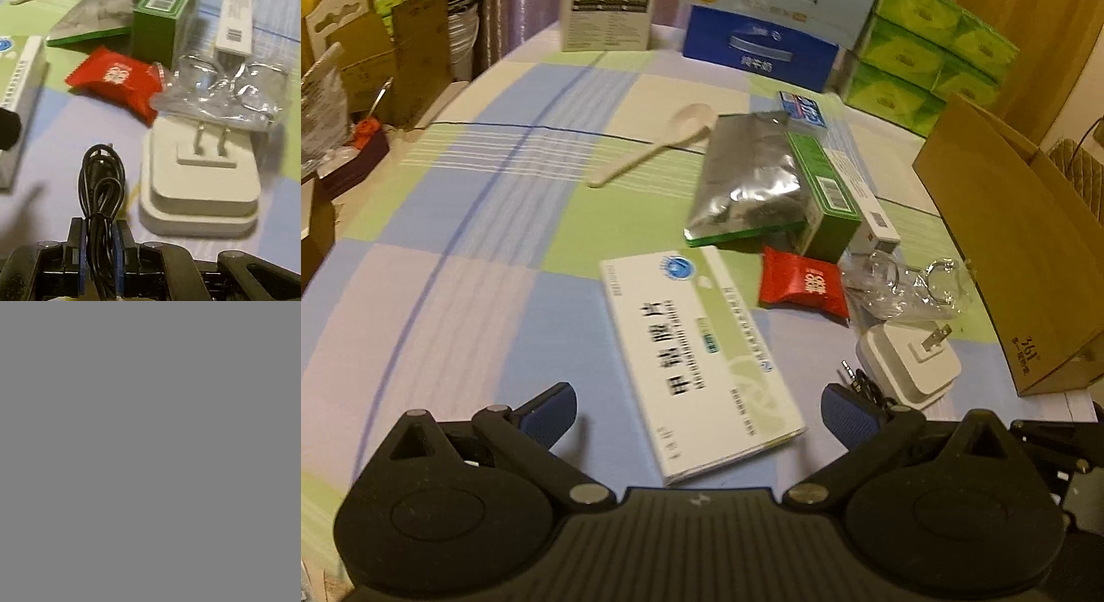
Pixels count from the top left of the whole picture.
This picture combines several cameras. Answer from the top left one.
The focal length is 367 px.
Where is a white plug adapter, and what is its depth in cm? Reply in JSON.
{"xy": [199, 184], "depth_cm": 16.8}
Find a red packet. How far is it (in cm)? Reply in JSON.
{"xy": [116, 77], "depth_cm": 23.4}
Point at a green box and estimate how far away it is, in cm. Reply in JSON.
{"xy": [165, 13], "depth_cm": 22.3}
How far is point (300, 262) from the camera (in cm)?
16.6
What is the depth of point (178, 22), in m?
0.225
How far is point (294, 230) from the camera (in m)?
0.179
